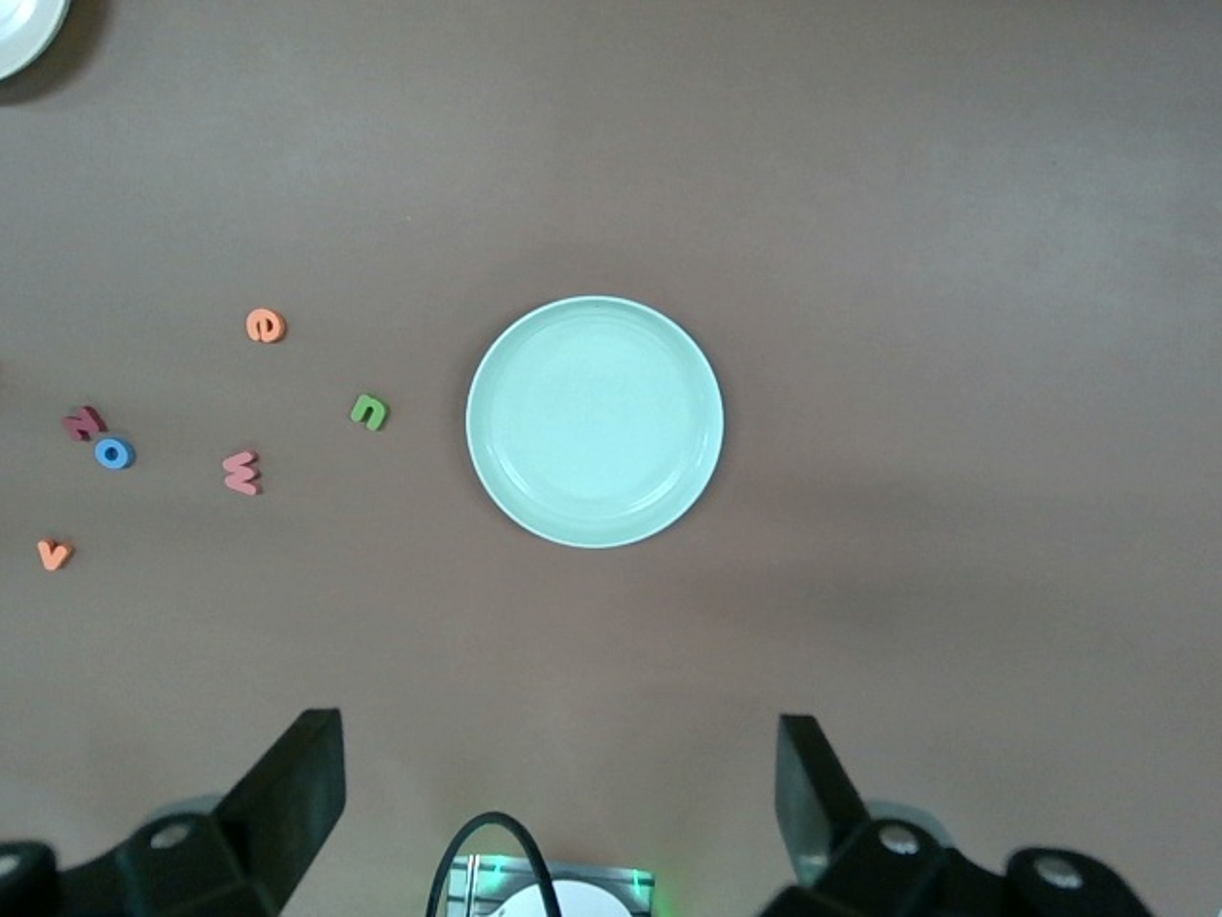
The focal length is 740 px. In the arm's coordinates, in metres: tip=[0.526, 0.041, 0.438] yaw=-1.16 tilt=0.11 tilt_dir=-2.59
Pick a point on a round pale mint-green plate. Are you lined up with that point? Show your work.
Round pale mint-green plate: at (596, 425)
Spot straight below the gripper: (588, 416)
Error right in the image ≈ 0.006 m
Error up in the image ≈ -0.007 m
Image right, in the arm's axes = (cos(yaw), sin(yaw)) = (cos(-1.16), sin(-1.16)) = (0.399, -0.917)
Image up, in the arm's axes = (-sin(yaw), cos(yaw)) = (0.917, 0.399)
Move = error right * image right + error up * image up = 0.006 * (0.399, -0.917) + (-0.007) * (0.917, 0.399) = (-0.004, -0.008) m
Goal = tip + move = (0.526, 0.041) + (-0.004, -0.008) = (0.522, 0.033) m
Distance to move = sqrt((-0.004)^2 + (-0.008)^2) = 0.009 m
Lined up (within 0.02 m)? 0.009 < 0.02, so yes
